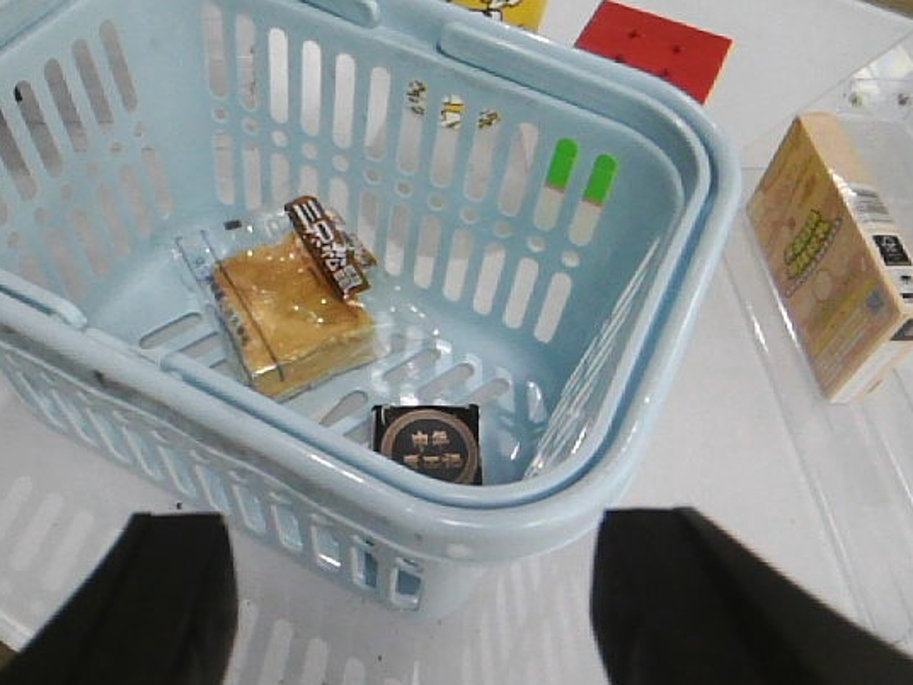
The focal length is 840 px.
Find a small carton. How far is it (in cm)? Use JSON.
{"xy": [861, 302], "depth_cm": 44.9}
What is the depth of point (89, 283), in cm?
46.3
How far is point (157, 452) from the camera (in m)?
0.371
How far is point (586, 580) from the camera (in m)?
0.418
